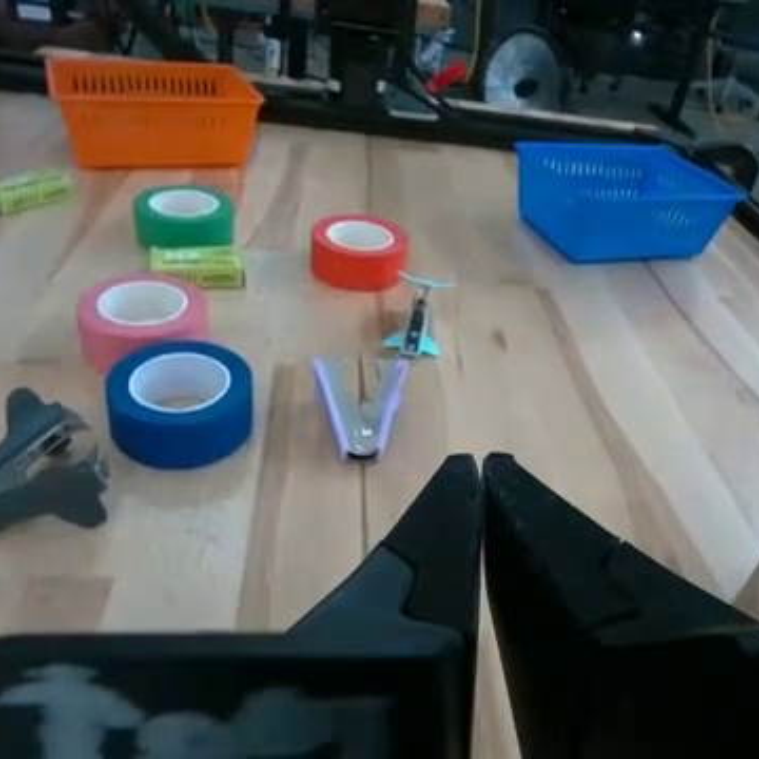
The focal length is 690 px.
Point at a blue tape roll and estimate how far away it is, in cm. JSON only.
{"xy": [182, 382], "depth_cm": 29.9}
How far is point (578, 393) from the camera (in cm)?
37.2
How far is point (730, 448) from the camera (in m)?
0.35
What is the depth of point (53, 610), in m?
0.23
